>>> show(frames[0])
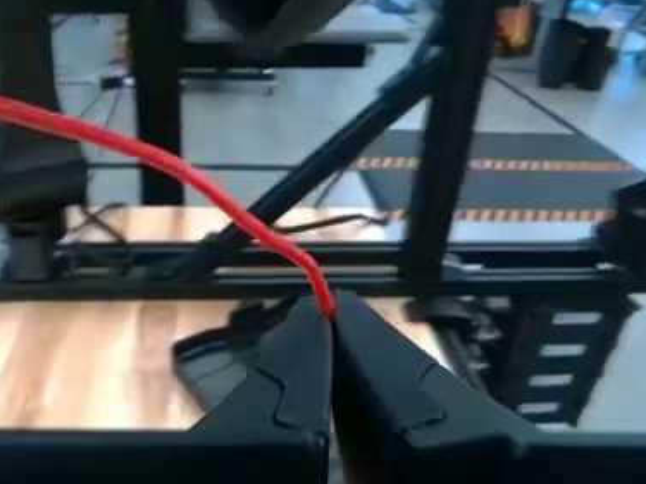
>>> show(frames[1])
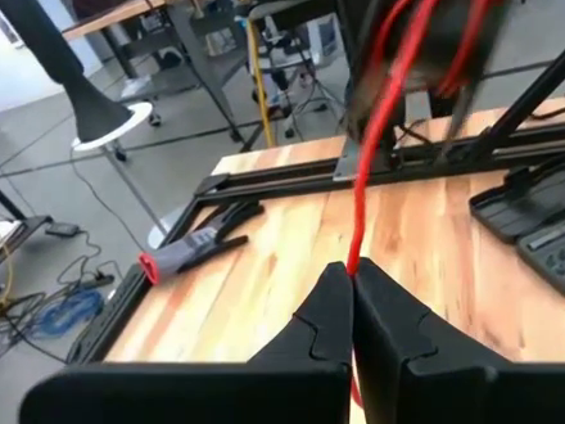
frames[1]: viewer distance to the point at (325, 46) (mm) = 2581
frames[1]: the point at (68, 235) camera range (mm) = 2868
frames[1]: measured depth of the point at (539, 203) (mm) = 500
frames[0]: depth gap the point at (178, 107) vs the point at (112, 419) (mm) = 475
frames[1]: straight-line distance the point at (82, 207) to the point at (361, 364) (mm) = 3421
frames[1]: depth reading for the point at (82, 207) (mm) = 3165
